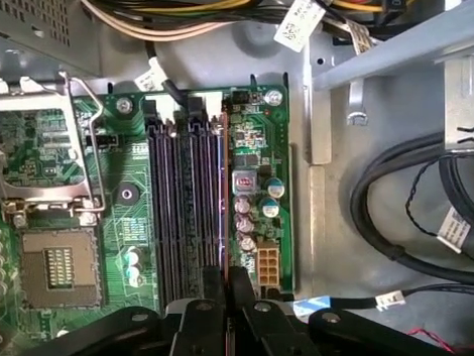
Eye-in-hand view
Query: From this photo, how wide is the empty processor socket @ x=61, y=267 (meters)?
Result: Approx. 0.038 meters.
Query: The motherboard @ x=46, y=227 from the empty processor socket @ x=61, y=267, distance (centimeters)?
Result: Approx. 2.2 centimeters.
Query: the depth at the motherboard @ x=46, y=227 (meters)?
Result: Approx. 0.200 meters.
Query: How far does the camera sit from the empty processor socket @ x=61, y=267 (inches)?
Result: Approx. 8.0 inches.
